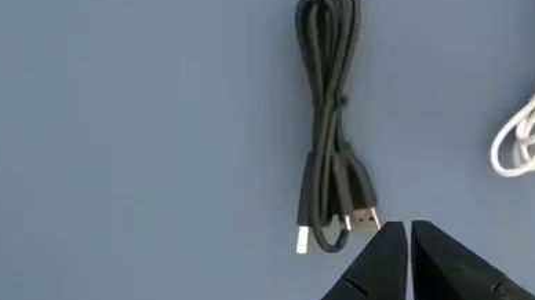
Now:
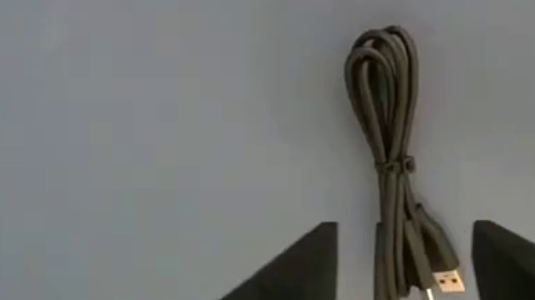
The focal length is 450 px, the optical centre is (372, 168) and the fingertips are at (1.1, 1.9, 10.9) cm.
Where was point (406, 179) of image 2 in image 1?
[338, 115]
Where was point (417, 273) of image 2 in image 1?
[339, 201]
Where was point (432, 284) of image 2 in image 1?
[351, 216]
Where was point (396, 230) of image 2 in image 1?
[324, 161]
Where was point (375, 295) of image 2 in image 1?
[299, 215]
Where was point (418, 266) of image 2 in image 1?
[340, 195]
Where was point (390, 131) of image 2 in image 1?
[329, 70]
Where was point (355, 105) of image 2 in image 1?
[301, 42]
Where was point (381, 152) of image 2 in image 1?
[319, 88]
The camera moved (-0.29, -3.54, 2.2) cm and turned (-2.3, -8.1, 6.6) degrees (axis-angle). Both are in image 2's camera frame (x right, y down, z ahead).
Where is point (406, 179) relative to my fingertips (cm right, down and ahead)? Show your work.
In image 1: (338, 115)
Lens distortion: small
Corrected for the turn = (338, 115) rotated by (2.3, 8.1, -6.6) degrees = (395, 97)
Parallax in y = 97 - 179 = -82 px
Pixels from centre = 97 - 168 = -71 px
Depth = (focal length × move down - pixels from centre × move ahead) / parallax = (450 × (-3.54) - (-71) × 2.2) / (-82) = (-1593 - (-156.2)) / (-82) = -1436.8 / (-82) = 17.5 cm
Right of the camera = (x - centre x) × depth / focal length = (406 - 372) × 17.5 / 450 = 1.3 cm
Down from the camera = (y - centre y) × depth / focal length = (179 - 168) × 17.5 / 450 = 0.4 cm
Offset = (right, down, depth) - fingertips = (1.3, 0.4, 17.5) - (1.1, 1.9, 10.9) = (0.2, -1.5, 6.6) cm
Between the fingers? no
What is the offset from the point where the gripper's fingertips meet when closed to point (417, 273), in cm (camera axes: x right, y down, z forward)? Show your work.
In image 1: (339, 201)
Lens distortion: small
Corrected for the turn = (339, 201) rotated by (2.3, 8.1, -6.6) degrees = (406, 183)
Parallax in y = 183 - 273 = -90 px
Pixels from centre = 183 - 168 = 15 px
Depth = (focal length × move down - pixels from centre × move ahead) / parallax = (450 × (-3.54) - 15 × 2.2) / (-90) = (-1593 - 33) / (-90) = -1626 / (-90) = 18.1 cm
Right of the camera = (x - centre x) × depth / focal length = (417 - 372) × 18.1 / 450 = 1.8 cm
Down from the camera = (y - centre y) × depth / focal length = (273 - 168) × 18.1 / 450 = 4.2 cm
Offset = (right, down, depth) - fingertips = (1.8, 4.2, 18.1) - (1.1, 1.9, 10.9) = (0.7, 2.3, 7.2) cm
Between the fingers? no
